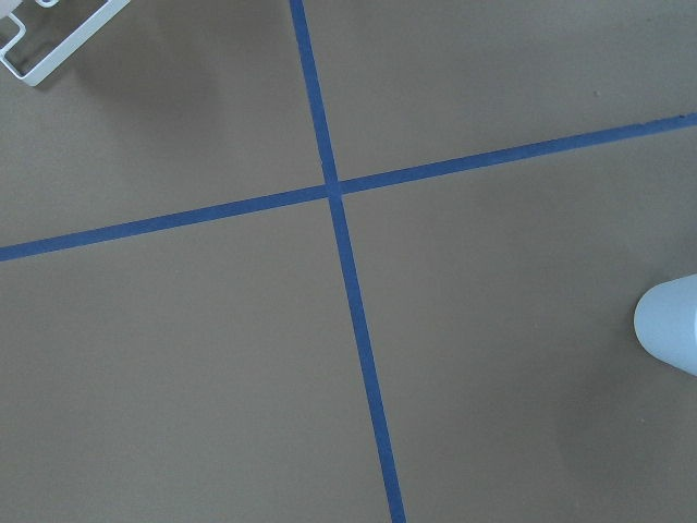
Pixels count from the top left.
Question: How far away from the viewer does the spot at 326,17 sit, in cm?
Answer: 38cm

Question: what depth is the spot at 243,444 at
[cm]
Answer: 36cm

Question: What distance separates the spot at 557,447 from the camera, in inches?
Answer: 14in

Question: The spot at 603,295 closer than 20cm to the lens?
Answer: No

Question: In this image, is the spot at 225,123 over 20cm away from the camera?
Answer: Yes

